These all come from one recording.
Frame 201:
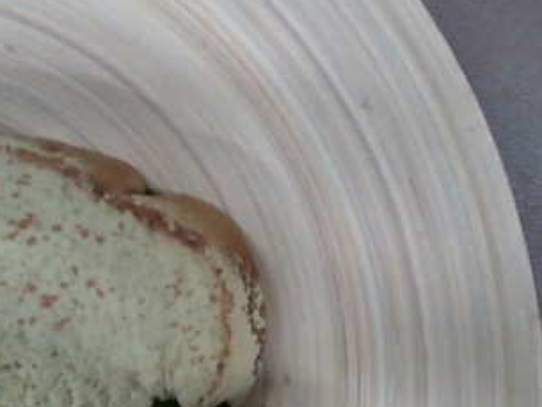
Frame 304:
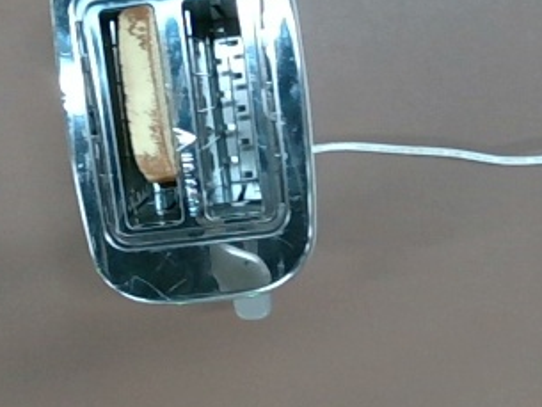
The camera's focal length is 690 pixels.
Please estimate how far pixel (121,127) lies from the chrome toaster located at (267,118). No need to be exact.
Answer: 9 centimetres
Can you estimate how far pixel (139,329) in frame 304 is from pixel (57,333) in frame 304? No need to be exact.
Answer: 8 centimetres
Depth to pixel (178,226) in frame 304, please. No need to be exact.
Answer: 44 centimetres
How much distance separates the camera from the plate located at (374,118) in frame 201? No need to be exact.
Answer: 14 centimetres
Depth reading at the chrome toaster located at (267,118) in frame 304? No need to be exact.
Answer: 44 centimetres
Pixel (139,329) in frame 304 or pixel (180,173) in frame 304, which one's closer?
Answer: Pixel (180,173) in frame 304
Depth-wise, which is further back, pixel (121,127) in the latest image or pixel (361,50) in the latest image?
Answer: Pixel (361,50) in the latest image
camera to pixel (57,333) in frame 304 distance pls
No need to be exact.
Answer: 64 centimetres
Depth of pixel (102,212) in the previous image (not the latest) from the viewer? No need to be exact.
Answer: 14 centimetres
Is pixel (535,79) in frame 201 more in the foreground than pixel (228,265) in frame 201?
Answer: No
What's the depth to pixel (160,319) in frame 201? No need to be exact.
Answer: 14 centimetres
